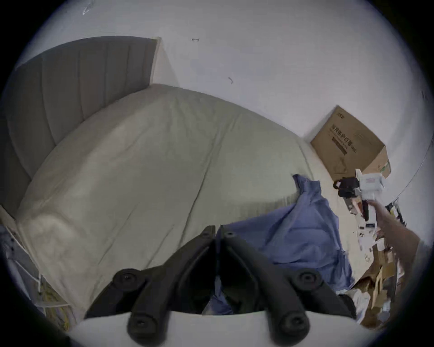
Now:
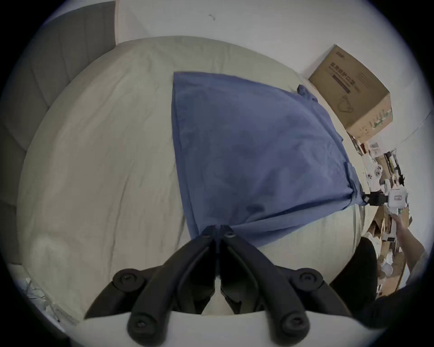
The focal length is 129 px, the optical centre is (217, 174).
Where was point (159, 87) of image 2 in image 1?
[170, 150]
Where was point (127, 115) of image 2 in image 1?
[142, 168]
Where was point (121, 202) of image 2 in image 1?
[125, 228]
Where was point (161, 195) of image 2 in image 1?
[152, 233]
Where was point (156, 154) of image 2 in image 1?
[156, 205]
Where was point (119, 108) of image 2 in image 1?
[137, 158]
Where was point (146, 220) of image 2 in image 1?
[138, 245]
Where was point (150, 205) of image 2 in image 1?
[144, 236]
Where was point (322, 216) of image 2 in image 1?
hidden
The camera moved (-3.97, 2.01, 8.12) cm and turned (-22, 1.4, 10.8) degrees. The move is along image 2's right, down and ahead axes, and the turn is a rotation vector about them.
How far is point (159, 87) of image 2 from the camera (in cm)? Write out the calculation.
In image 1: (170, 150)
Lens distortion: too large to triangulate
Depth by eye ~ 21.3 cm
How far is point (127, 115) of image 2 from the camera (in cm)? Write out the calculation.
In image 1: (142, 168)
Lens distortion: too large to triangulate
Depth by eye ~ 17.2 cm
